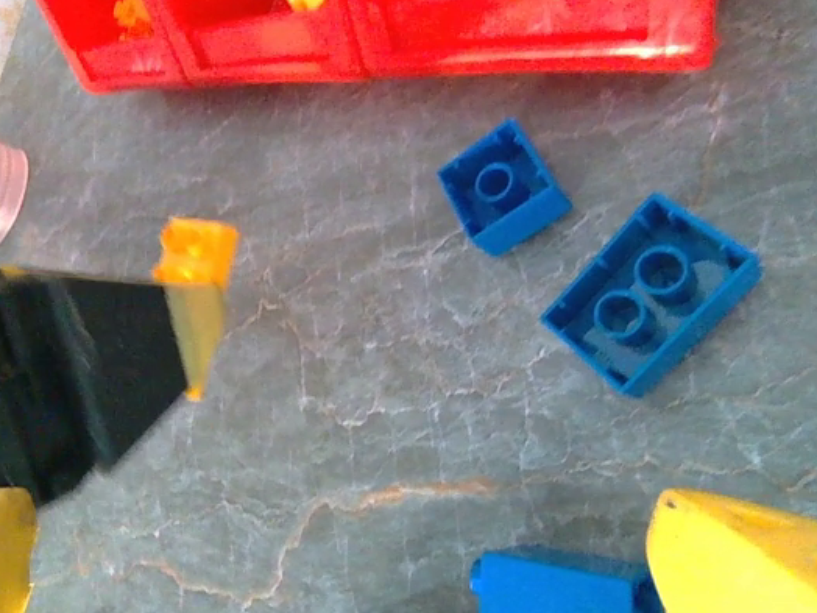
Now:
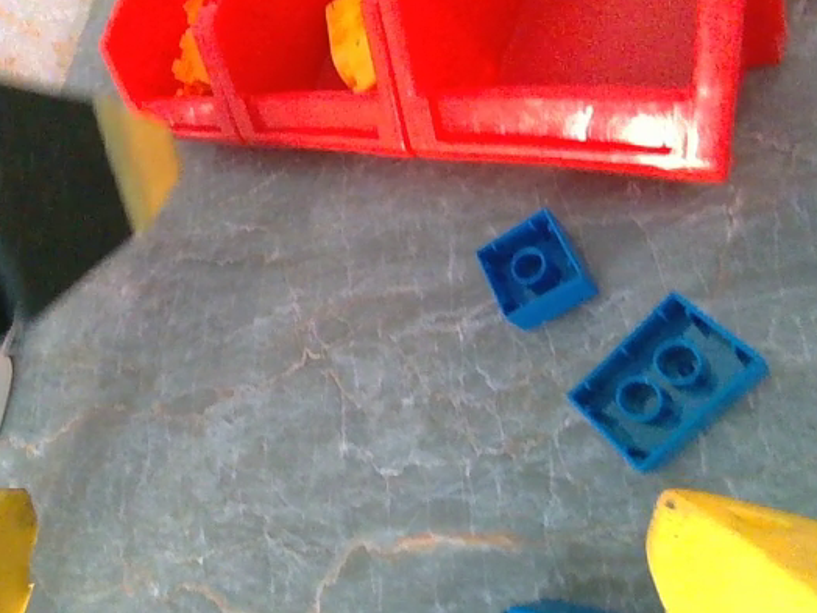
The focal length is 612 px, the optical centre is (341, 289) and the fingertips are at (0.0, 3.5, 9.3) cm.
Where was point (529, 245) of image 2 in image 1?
[494, 161]
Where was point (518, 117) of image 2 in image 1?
[478, 17]
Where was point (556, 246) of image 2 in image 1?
[524, 160]
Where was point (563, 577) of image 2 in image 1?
[542, 521]
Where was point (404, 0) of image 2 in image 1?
out of view
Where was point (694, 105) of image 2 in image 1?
out of view
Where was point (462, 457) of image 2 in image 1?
[429, 401]
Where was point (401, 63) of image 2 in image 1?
out of view
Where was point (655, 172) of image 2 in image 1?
[631, 65]
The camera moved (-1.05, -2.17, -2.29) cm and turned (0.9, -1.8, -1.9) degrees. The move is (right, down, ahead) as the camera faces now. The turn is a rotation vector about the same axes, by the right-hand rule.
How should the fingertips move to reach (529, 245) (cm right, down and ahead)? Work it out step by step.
In image 1: (494, 161)
Lens distortion: small
Without the rotation = (494, 161) rotated by (-0.9, 1.8, 1.9) degrees = (518, 175)
Disparity in y = 175 - 245 = -70 px
Pixels from centre = 175 - 289 = -114 px
Depth = (focal length * move down - pixels from centre * move ahead) / disparity = (612 * (-2.17) - (-114) * (-2.29)) / (-70) = (-1328.04 - 261.06) / (-70) = -1589.1 / (-70) = 22.7 cm
Right of the camera = (x - centre x) * depth / focal length = (529 - 341) * 22.7 / 612 = 7.0 cm
Down from the camera = (y - centre y) * depth / focal length = (245 - 289) * 22.7 / 612 = -1.6 cm
From the fingertips = (right, down, depth) - fingertips = (7.0, -1.6, 22.7) - (0.0, 3.5, 9.3) = (7.0, -5.1, 13.4) cm
Is that point where the fingertips would close? no
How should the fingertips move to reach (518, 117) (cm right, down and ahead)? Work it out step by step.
In image 1: (478, 17)
Lens distortion: small
Without the rotation = (478, 17) rotated by (-0.9, 1.8, 1.9) degrees = (506, 31)
Disparity in y = 31 - 117 = -86 px
Pixels from centre = 31 - 289 = -258 px
Depth = (focal length * move down - pixels from centre * move ahead) / disparity = (612 * (-2.17) - (-258) * (-2.29)) / (-86) = (-1328.04 - 590.82) / (-86) = -1918.86 / (-86) = 22.3 cm
Right of the camera = (x - centre x) * depth / focal length = (518 - 341) * 22.3 / 612 = 6.4 cm
Down from the camera = (y - centre y) * depth / focal length = (117 - 289) * 22.3 / 612 = -6.3 cm
From the fingertips = (right, down, depth) - fingertips = (6.4, -6.3, 22.3) - (0.0, 3.5, 9.3) = (6.4, -9.8, 13.0) cm
Is that point where the fingertips would close? no
